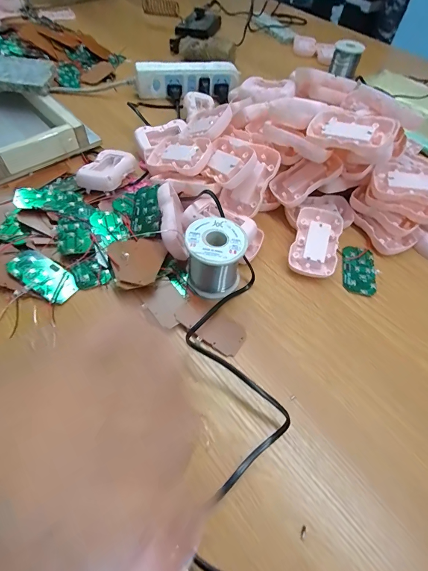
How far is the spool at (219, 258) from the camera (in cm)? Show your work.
Edge pixels: (216, 216), (216, 298)
Real span ~ 8.8 cm
Apparent span = 298 - 216 = 82 px
Focal length ~ 310 px
Distance = focal length * real span / apparent span = 310 * 8.8 / 82 = 33.3 cm
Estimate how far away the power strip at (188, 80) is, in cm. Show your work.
Edge pixels: (135, 81), (239, 81)
Real span ~ 19.5 cm
Apparent span = 239 - 135 = 104 px
Distance = focal length * real span / apparent span = 310 * 19.5 / 104 = 58.1 cm
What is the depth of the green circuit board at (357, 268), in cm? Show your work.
Edge pixels: (359, 248), (359, 294)
Real span ~ 5.7 cm
Apparent span = 294 - 248 = 46 px
Distance = focal length * real span / apparent span = 310 * 5.7 / 46 = 38.4 cm
